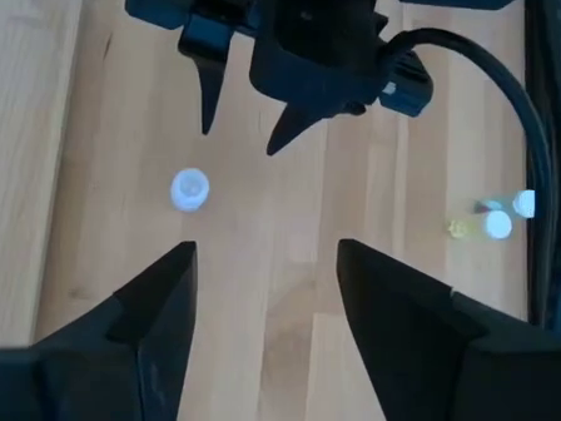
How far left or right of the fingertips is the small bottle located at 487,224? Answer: right by 0.233 m
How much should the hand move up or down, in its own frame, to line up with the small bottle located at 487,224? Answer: down by 0.104 m
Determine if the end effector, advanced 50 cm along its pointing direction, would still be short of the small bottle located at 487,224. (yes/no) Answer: no
